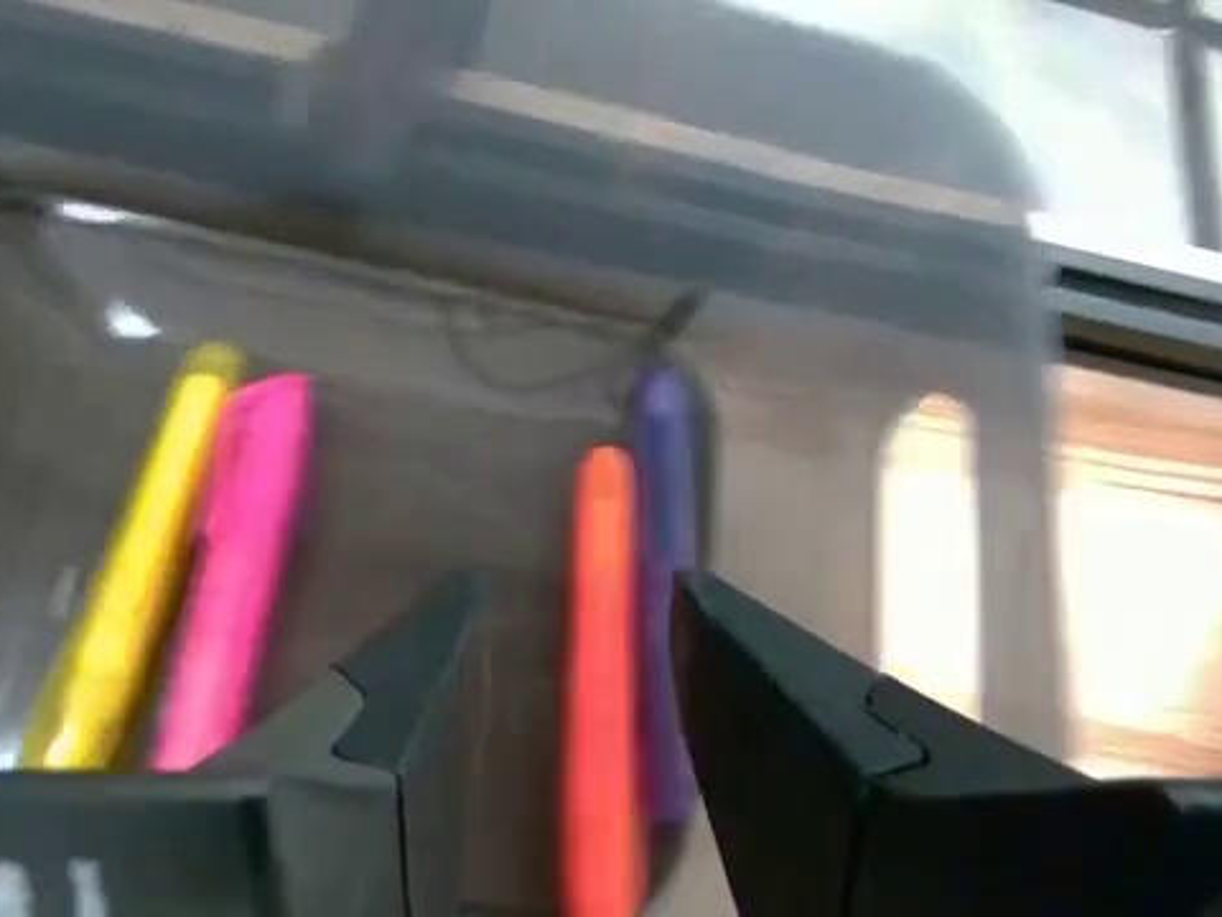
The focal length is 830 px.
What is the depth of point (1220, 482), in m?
0.216
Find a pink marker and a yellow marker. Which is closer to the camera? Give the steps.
Pink marker: pixel (266, 424), depth ≈ 16.0 cm
Yellow marker: pixel (95, 678), depth ≈ 13.9 cm
Depths: 13.9 < 16.0
Closer to the camera: yellow marker
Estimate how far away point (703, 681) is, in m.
0.092
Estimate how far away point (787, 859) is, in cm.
7.3
